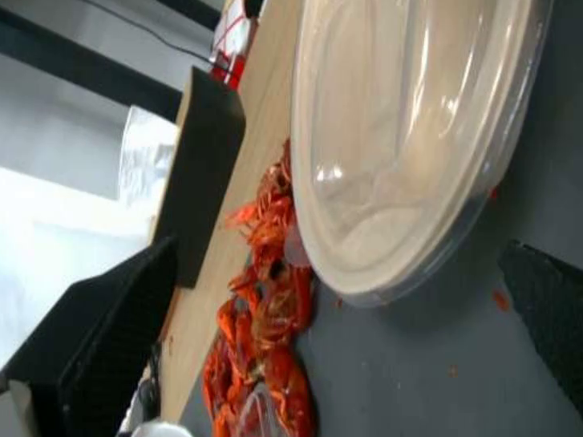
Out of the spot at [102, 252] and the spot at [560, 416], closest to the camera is the spot at [560, 416].
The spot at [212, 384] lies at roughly thirty-eight centimetres from the camera.
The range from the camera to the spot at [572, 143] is fifteen centimetres.
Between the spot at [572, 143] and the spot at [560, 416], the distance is eight centimetres.
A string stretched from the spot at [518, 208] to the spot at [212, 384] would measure thirty-one centimetres.
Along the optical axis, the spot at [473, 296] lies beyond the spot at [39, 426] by eleven centimetres.
